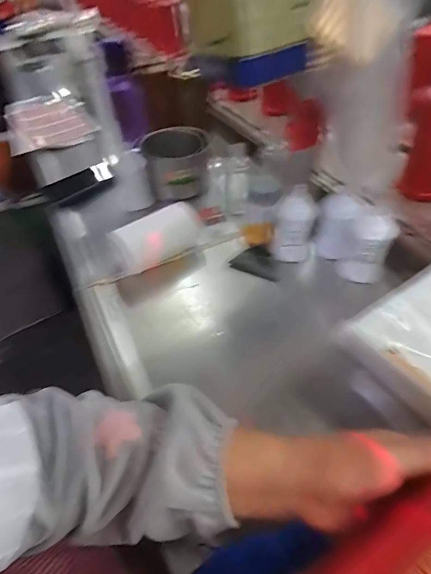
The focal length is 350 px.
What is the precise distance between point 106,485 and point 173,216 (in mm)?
434

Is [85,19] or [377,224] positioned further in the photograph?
[85,19]

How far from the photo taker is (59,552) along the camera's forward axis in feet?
1.194

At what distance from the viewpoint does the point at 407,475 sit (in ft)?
0.734

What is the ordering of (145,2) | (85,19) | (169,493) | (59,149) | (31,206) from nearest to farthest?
(169,493) < (59,149) < (145,2) < (85,19) < (31,206)

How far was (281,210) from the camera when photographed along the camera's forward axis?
0.543 m

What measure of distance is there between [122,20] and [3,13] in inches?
43.46

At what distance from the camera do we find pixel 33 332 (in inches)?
51.12

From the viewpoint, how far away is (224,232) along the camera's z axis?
25.65 inches

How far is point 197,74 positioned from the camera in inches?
30.50

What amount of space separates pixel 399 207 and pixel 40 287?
60.86 inches

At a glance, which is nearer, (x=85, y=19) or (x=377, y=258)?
(x=377, y=258)

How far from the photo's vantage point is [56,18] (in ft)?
6.044

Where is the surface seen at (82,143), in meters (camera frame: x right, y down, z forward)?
(-0.354, -0.382, 0.931)

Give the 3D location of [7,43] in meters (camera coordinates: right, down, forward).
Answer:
(-1.031, -1.205, 1.728)

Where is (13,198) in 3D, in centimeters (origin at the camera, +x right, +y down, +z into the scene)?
(-73.9, -32.6, 127.9)

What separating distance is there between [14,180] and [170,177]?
2.771 ft

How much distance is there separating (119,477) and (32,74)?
1879 millimetres

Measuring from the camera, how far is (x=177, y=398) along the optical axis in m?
0.262

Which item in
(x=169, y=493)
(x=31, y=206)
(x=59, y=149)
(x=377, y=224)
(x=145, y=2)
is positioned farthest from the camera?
(x=31, y=206)

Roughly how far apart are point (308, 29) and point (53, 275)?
60.89 inches

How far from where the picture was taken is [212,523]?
24.5 centimetres
